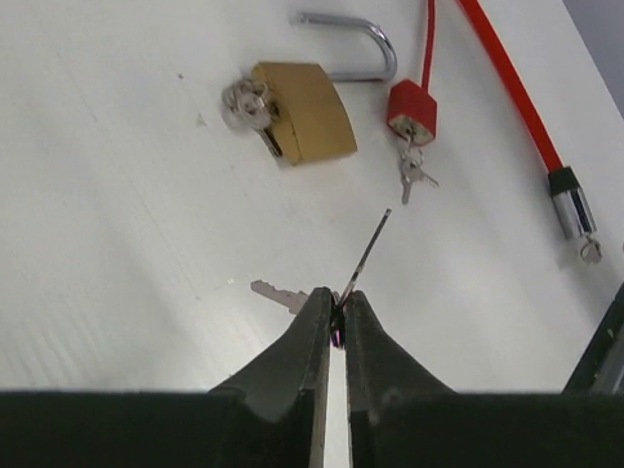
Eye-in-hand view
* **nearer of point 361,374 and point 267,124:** point 361,374
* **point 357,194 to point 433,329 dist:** 3.6 inches
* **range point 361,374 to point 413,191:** 9.8 inches
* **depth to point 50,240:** 7.7 inches
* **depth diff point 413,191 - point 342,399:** 3.0 inches
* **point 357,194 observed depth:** 11.5 inches
